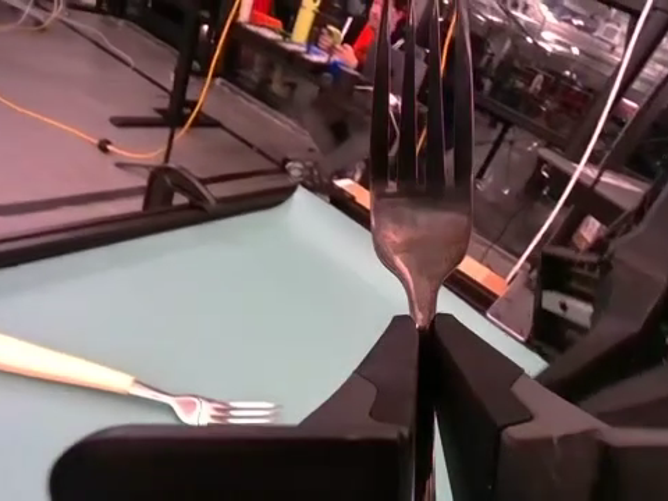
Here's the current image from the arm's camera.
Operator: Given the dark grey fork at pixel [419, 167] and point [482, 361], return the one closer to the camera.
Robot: point [482, 361]
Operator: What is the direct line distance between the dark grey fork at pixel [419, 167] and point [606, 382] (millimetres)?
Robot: 112 mm
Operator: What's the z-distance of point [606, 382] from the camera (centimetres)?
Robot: 15.2 cm
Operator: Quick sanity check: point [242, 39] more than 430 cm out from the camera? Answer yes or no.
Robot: no
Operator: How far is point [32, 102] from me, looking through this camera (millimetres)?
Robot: 2412 mm
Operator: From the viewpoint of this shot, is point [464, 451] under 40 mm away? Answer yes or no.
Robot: no
